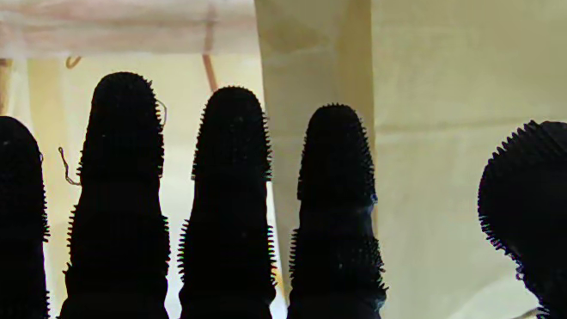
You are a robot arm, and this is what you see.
Input: depth check: the spot at column 6, row 18 beyond the spot at column 210, row 33?
(a) No
(b) Yes
Output: a
Input: The spot at column 304, row 111 — depth?
(a) 0.295 metres
(b) 0.487 metres
(c) 0.178 metres
Output: a
Input: How far is the spot at column 57, row 180 from me, looking through this camera?
(a) 0.806 metres
(b) 0.528 metres
Output: b
Input: What's the depth to the spot at column 495, row 312?
(a) 0.297 metres
(b) 0.152 metres
Output: a
Input: What is the depth value of the spot at column 1, row 90?
(a) 0.047 metres
(b) 0.104 metres
(c) 0.227 metres
(d) 0.499 metres
Output: d
Input: How far back from the lens is the spot at column 393, row 155?
(a) 0.499 metres
(b) 0.246 metres
(c) 1.012 metres
Output: b
Input: What is the Euclidean distance between the spot at column 393, row 155 and the spot at column 495, row 312?
(a) 0.291 metres
(b) 0.446 metres
(c) 0.124 metres
(d) 0.190 metres
Output: c
